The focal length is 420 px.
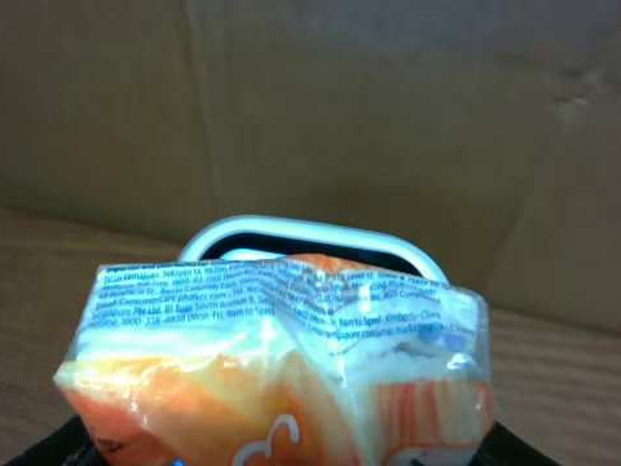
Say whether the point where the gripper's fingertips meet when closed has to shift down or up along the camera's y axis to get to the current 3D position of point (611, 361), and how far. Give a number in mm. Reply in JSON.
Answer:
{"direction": "down", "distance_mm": 27}

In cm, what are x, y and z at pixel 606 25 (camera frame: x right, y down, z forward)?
(9.4, -6.6, 13.8)

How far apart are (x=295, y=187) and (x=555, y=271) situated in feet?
0.444

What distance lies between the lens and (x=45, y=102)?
0.707ft

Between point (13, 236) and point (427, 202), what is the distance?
25.1 centimetres

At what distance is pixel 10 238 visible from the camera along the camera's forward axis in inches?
9.94

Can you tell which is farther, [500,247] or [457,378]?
[500,247]

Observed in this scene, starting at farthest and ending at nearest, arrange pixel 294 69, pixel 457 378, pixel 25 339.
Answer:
pixel 25 339 > pixel 294 69 > pixel 457 378

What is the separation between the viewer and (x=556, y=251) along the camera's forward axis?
0.206 m

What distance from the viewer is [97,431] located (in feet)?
0.193

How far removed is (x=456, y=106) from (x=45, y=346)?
0.221m

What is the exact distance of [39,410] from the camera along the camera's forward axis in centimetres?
18.1

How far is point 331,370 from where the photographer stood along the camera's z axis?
0.204 feet

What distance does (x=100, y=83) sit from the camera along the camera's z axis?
0.651 ft

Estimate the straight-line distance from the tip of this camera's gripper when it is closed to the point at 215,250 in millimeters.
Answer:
55

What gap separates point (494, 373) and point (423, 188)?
9.2cm

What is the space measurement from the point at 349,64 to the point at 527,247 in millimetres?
123

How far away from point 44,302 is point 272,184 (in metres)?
0.142

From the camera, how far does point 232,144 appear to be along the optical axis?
0.675 ft

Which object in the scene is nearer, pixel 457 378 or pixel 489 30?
pixel 457 378

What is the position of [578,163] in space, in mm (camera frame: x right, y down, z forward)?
(107, -28, 173)

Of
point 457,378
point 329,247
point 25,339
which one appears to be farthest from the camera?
point 25,339

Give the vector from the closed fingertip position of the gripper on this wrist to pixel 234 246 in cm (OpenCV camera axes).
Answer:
(-1.8, -3.0, 4.2)

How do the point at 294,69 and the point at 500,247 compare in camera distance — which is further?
the point at 500,247

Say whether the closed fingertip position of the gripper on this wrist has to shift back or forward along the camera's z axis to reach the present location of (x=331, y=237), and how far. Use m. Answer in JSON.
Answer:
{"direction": "forward", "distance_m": 0.038}

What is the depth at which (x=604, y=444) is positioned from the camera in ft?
0.596

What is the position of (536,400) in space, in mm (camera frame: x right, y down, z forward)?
(100, 75, 193)
